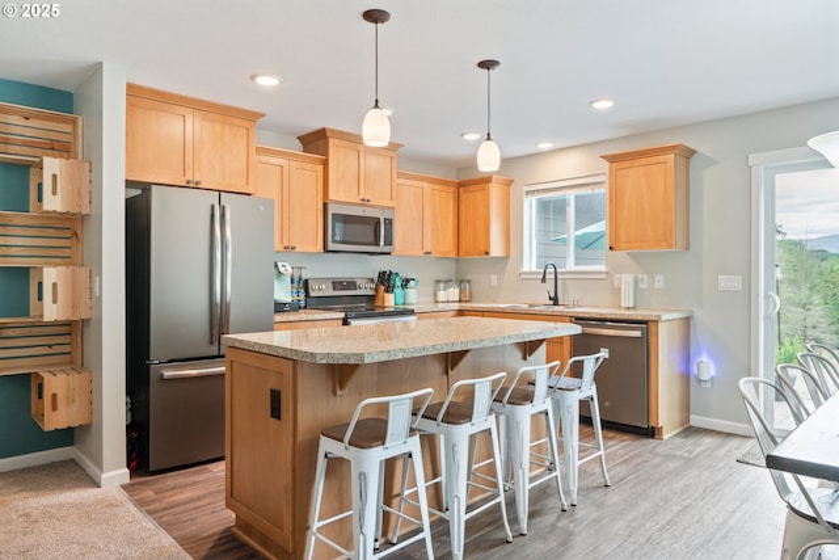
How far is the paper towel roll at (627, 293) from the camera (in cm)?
474.2
